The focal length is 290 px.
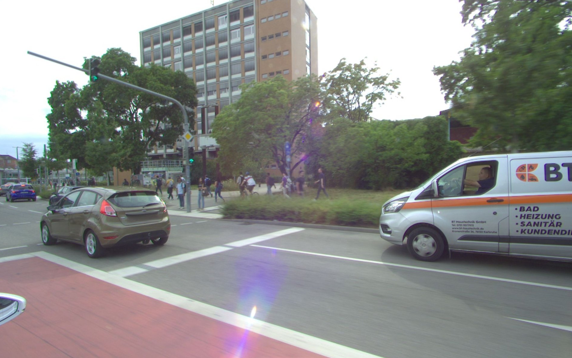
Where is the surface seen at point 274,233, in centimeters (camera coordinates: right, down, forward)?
(-33, 155, 869)

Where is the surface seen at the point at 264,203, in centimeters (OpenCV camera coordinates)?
(-79, 88, 1122)

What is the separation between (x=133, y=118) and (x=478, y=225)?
5035cm

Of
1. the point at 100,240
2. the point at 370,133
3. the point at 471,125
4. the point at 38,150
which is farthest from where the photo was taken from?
the point at 38,150

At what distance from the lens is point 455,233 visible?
529 centimetres

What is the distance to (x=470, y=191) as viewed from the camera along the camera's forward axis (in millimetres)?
5235

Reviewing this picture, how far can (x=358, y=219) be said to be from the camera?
927 centimetres

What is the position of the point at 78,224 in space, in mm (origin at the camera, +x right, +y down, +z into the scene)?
(-4503, 951, 6404)

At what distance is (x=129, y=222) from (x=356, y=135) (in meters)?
14.3

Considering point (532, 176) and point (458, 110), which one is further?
point (458, 110)

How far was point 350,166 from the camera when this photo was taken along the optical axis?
2581 centimetres

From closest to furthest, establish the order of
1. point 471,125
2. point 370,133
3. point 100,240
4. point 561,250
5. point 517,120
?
point 561,250
point 100,240
point 517,120
point 471,125
point 370,133

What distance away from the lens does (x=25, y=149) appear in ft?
135

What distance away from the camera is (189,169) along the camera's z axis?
151ft

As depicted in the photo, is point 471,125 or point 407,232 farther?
point 471,125

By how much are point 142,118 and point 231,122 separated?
3087 centimetres

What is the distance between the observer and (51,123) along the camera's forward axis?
4616 centimetres

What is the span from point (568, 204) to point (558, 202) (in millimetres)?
130

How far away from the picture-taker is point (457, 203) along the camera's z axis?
208 inches

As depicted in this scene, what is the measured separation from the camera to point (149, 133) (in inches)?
2011

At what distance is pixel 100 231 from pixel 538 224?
25.7 feet

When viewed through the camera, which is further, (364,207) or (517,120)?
(364,207)

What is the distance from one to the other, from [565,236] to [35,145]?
5397 centimetres
